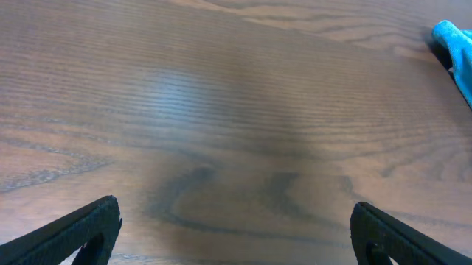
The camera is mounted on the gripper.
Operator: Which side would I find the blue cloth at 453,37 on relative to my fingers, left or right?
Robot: Right
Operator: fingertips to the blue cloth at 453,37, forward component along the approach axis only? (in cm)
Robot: 28.4cm
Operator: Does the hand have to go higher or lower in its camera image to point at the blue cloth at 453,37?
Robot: Up
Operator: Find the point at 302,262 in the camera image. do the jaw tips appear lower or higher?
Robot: Higher
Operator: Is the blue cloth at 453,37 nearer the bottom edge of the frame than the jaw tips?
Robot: No
